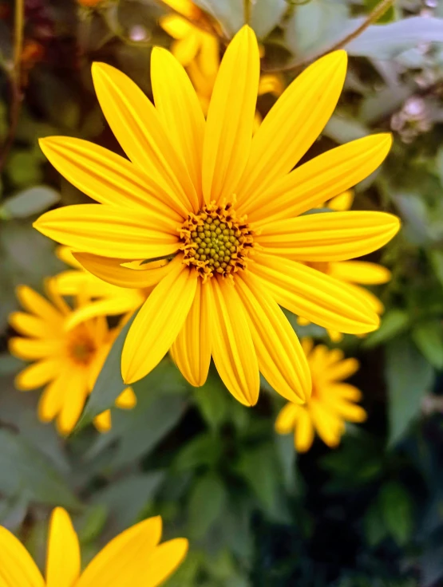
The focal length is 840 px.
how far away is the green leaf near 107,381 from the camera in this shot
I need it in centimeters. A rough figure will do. 19 centimetres, roughly.
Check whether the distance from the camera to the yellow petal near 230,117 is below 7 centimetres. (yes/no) No.
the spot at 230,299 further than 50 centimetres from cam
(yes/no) No.
